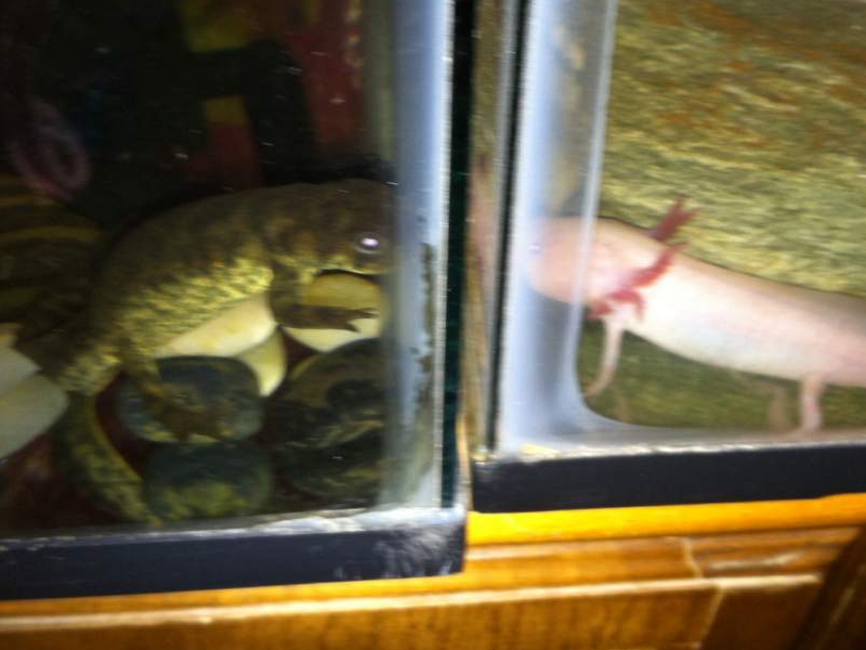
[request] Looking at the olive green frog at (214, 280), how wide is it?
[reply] approx. 7.0 cm
